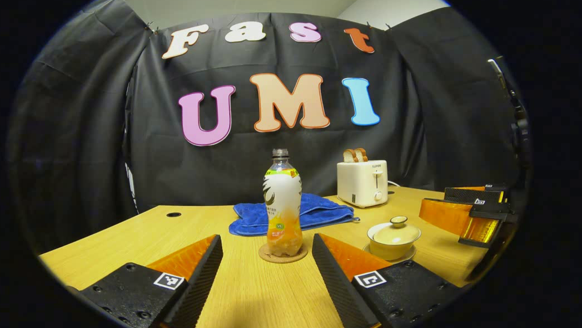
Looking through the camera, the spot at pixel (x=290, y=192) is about 27.9 centimeters away.
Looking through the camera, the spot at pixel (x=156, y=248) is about 27.9 centimeters away.
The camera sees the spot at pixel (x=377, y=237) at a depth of 24.0 centimeters.
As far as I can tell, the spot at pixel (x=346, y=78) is 83.6 centimeters from the camera.
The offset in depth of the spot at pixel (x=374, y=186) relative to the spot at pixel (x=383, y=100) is -30.0 centimeters.
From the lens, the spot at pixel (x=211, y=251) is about 10.6 centimeters away.
